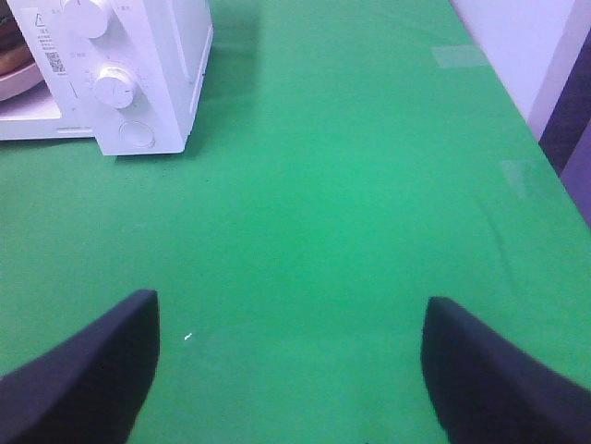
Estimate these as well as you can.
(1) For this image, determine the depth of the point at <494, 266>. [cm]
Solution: 42.7 cm
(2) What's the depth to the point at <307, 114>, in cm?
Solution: 58.4 cm
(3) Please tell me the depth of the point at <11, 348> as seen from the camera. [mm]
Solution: 393 mm
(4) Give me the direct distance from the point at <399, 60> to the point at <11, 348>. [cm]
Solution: 56.8 cm
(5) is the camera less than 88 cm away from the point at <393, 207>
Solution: Yes
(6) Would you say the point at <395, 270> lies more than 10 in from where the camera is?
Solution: Yes
